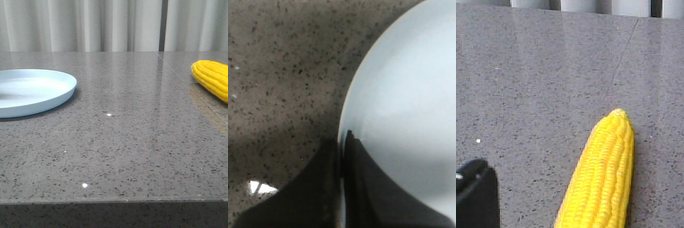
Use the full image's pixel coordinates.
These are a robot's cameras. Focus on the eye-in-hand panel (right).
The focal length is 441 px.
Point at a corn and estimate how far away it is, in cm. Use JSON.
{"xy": [596, 195], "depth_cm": 32.6}
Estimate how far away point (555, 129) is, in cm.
47.0
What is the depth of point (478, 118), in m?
0.485
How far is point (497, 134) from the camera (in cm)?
46.2
